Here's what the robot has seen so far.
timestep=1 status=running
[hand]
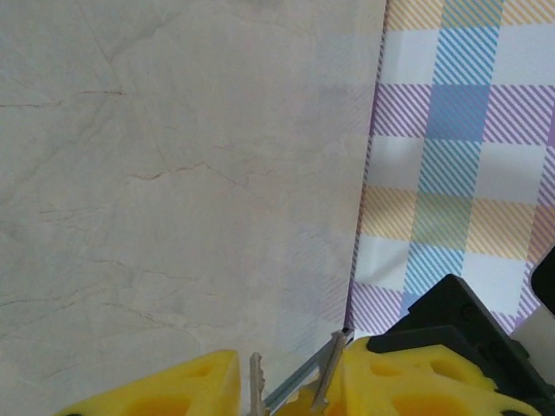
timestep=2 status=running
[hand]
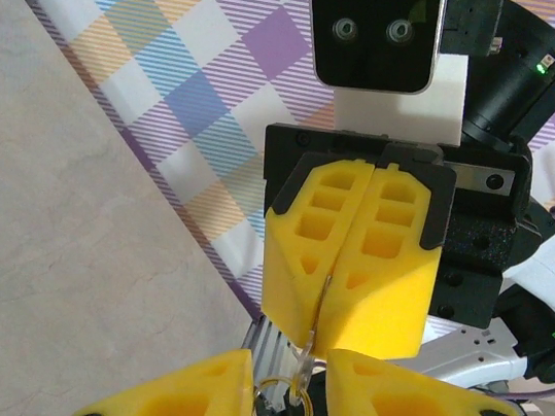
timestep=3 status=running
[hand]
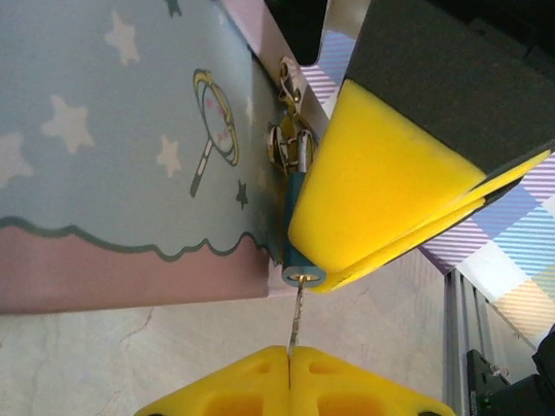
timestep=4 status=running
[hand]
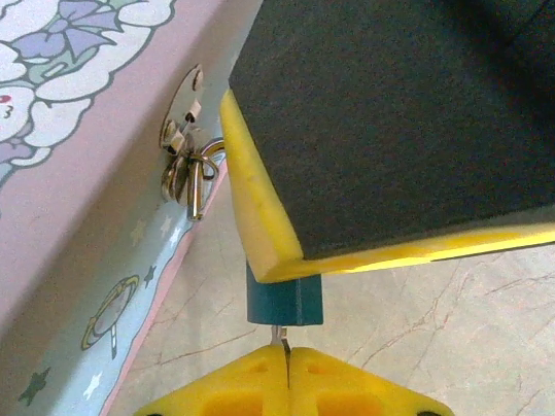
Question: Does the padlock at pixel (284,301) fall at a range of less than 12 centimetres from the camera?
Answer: yes

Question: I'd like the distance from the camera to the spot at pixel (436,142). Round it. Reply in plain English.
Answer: Maybe 4 centimetres.

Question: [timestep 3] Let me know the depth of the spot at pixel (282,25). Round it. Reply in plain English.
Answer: It's 15 centimetres away.

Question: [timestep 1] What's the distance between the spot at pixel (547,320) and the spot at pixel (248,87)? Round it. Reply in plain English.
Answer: About 26 centimetres.

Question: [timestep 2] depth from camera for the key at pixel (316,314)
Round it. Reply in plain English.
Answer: That's 10 centimetres.

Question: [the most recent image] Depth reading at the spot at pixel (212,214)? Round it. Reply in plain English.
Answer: 15 centimetres, roughly.

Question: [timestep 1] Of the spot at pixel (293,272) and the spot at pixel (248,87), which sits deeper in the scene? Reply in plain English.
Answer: The spot at pixel (293,272), by depth.

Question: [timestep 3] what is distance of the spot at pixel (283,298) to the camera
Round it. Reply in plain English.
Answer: Roughly 32 centimetres.

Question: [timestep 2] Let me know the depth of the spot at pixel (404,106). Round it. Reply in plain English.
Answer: Approximately 16 centimetres.

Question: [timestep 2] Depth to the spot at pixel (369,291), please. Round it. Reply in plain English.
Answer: Estimated at 10 centimetres.

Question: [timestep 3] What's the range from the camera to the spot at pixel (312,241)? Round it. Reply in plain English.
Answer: The depth is 9 centimetres.

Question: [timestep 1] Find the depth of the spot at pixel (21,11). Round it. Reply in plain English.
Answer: 17 centimetres.

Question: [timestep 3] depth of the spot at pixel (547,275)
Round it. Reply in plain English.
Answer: I'd say 63 centimetres.

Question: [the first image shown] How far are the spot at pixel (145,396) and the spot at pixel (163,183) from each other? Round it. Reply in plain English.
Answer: Roughly 20 centimetres in a straight line.

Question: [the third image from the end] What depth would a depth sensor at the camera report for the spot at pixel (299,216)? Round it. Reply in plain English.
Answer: Close to 12 centimetres.

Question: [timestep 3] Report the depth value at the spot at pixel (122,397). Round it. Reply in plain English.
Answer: The spot at pixel (122,397) sits about 19 centimetres away.

